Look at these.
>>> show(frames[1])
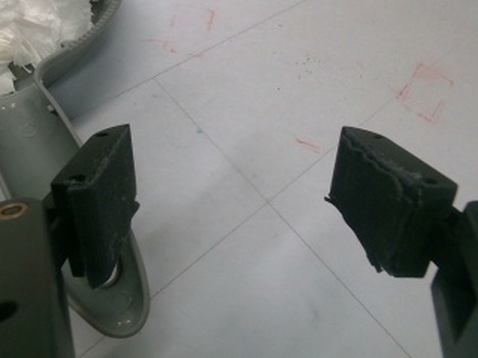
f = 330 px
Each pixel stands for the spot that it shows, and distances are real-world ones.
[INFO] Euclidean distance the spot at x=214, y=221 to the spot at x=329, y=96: 10 cm
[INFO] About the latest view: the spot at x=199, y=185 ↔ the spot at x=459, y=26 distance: 23 cm
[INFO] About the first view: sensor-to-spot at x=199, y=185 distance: 15 cm
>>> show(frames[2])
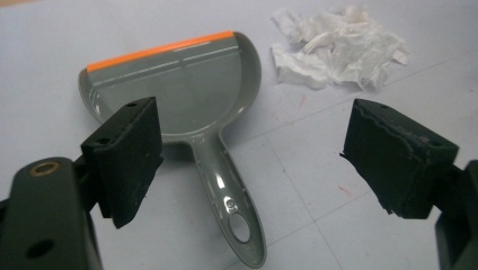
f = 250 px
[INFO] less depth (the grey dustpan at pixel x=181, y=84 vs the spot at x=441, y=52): the grey dustpan at pixel x=181, y=84
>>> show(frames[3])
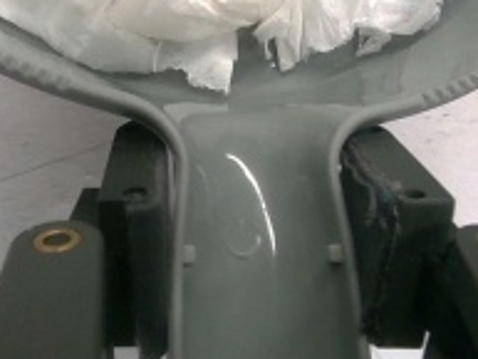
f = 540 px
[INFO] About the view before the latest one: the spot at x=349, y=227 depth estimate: 20 cm
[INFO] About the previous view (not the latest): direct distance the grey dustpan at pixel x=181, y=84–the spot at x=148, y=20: 12 cm
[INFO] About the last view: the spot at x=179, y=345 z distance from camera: 8 cm
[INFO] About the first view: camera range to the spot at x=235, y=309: 13 cm
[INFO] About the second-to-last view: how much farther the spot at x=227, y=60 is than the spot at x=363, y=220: 6 cm
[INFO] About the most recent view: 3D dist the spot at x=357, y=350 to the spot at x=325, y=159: 3 cm
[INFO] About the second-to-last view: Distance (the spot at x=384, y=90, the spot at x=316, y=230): 18 cm
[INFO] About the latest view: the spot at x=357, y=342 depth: 8 cm
